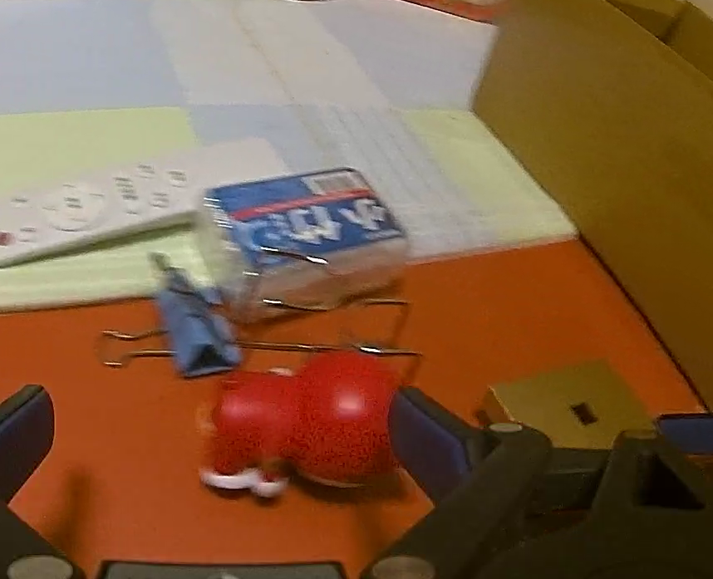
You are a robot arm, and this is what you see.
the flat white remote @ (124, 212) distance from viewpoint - 0.25m.
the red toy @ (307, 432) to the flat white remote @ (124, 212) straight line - 0.13m.
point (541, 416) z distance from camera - 0.24m.
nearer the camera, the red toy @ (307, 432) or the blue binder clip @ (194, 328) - The red toy.
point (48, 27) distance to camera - 0.37m.
